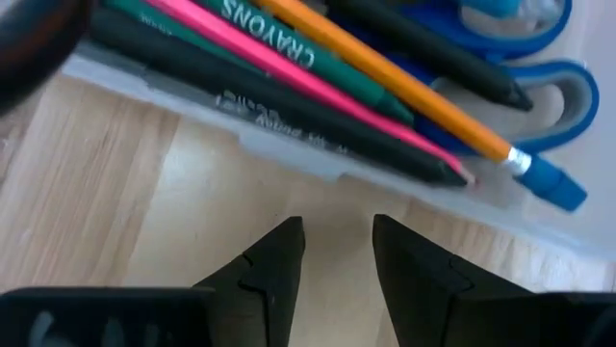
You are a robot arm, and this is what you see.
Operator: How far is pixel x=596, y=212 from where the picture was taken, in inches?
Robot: 4.7 in
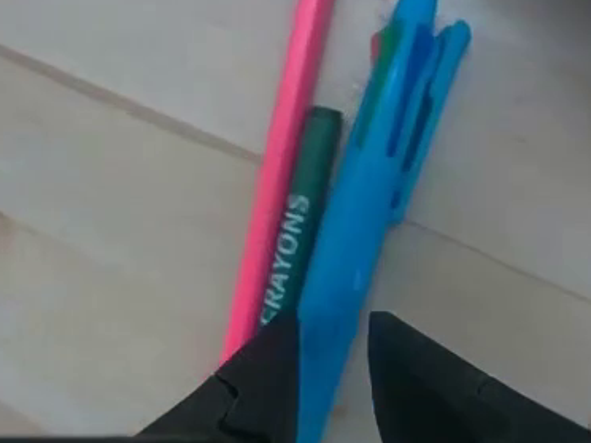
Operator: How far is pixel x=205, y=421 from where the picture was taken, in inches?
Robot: 2.4 in
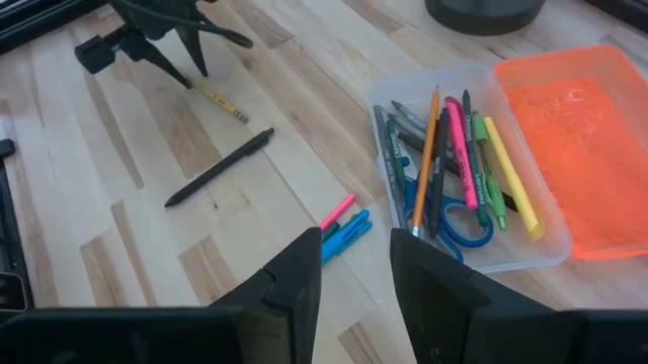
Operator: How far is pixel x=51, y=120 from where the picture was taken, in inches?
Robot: 17.2 in
